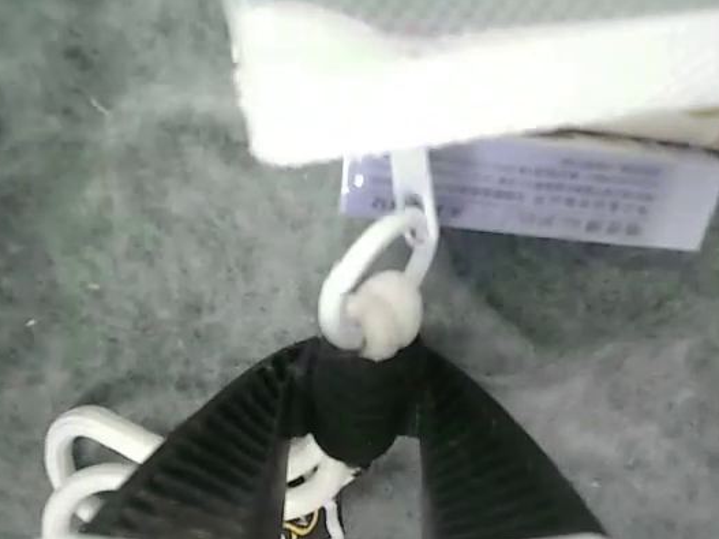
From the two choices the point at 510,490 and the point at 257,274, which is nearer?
the point at 510,490

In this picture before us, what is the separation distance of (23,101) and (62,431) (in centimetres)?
7.2

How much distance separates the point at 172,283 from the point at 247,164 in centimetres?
3.0

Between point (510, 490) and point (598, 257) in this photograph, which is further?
point (598, 257)

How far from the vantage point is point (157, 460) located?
3.71 inches

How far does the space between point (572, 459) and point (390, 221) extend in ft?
0.24

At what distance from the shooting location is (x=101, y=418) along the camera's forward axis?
0.14 metres

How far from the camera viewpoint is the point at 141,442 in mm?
139

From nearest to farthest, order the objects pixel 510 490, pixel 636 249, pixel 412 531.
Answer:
pixel 510 490, pixel 636 249, pixel 412 531

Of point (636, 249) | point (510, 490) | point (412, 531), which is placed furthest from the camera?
point (412, 531)

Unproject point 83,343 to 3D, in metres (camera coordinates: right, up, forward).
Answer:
(-0.057, -0.015, 0.132)

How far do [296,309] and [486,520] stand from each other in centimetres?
5.7

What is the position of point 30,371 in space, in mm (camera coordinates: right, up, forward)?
(-70, -22, 136)

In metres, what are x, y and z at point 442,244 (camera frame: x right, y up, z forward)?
(0.016, 0.005, 0.117)

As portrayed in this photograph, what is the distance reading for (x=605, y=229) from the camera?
9.8 centimetres

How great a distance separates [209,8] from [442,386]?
0.250 ft

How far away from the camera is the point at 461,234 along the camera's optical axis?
0.12 m

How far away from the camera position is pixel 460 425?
10.4 cm

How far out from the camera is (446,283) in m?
0.12

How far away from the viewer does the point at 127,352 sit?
0.13 metres

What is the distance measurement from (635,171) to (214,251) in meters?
0.08

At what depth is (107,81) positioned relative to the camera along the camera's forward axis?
10.7 centimetres
